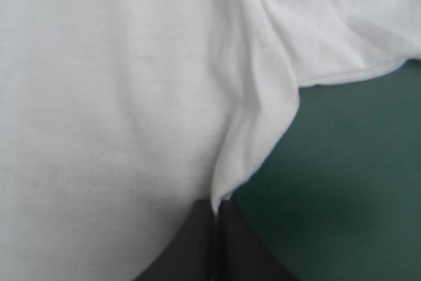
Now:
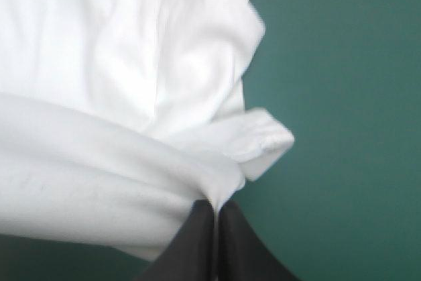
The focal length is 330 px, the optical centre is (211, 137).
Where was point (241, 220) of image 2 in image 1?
on the gripper
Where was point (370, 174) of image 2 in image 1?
out of view
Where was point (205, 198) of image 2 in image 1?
moved
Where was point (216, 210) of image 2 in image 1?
on the gripper
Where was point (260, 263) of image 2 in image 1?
on the gripper
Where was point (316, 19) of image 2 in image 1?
out of view
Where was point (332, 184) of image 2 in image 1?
out of view
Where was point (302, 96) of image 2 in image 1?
out of view
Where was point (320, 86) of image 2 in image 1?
out of view
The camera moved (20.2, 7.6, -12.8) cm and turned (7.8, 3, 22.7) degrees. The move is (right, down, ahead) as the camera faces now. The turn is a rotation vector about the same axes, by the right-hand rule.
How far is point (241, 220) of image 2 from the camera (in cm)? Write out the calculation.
Same point in image 1: it moves with the camera, so can't triangulate
Depth by eye ≈ 10.2 cm
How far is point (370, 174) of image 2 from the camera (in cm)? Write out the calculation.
Same point in image 1: out of view, so can't triangulate
Depth by eye ≈ 24.6 cm
